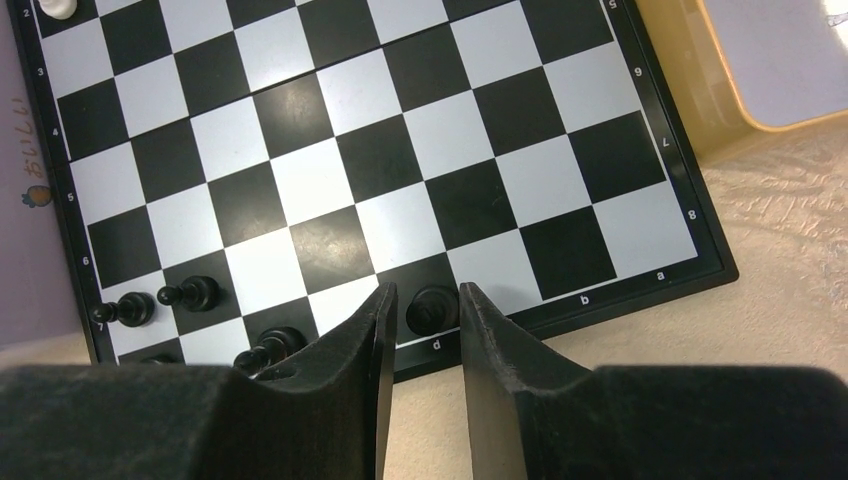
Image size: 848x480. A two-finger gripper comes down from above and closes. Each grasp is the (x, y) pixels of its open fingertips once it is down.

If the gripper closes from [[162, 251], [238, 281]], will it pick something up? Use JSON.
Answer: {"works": false, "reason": "slips"}

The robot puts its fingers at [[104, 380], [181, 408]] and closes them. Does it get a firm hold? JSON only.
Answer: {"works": false, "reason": "misses"}

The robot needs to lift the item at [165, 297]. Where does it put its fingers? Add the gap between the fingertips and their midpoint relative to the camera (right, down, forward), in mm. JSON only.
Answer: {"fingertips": [[193, 339], [198, 253]], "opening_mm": 37, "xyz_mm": [-103, 21, 187]}

